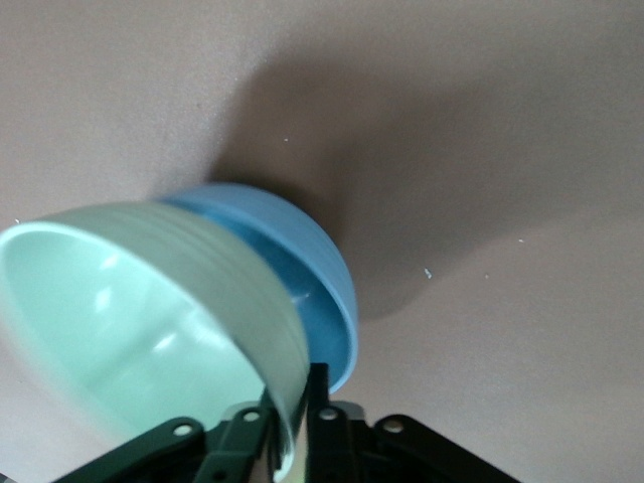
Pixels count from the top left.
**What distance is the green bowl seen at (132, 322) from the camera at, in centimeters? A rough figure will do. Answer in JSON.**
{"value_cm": 19}

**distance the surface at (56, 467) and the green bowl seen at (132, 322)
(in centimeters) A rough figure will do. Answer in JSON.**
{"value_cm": 49}

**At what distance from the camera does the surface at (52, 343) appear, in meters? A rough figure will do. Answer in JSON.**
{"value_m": 0.16}

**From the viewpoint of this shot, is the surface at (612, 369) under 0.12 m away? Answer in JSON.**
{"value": false}

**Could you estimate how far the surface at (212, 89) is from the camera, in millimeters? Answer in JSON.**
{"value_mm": 182}

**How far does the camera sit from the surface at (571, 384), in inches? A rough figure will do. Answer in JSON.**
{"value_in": 9}

